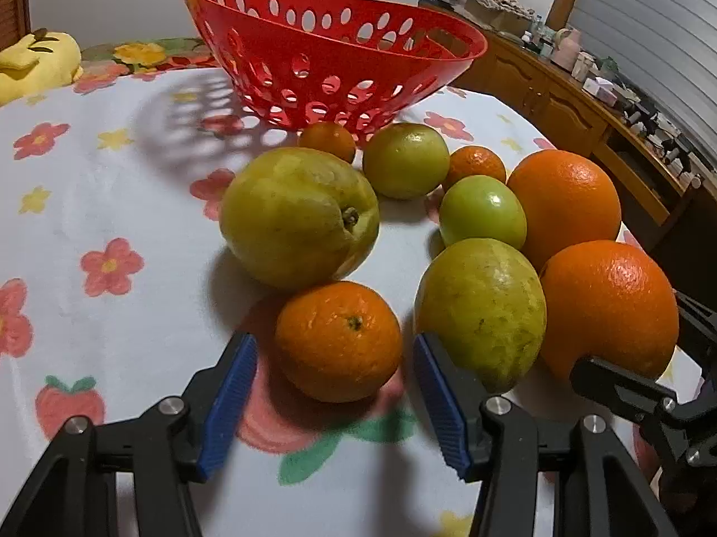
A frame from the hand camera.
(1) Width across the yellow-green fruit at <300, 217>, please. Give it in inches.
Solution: I'd estimate 2.2 in.
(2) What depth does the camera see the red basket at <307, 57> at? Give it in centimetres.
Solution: I'd estimate 16.3 cm.
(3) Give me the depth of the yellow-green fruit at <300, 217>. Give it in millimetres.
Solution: Estimated at 112 mm.
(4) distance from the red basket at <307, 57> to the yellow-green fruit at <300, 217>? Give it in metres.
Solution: Roughly 0.105 m in a straight line.
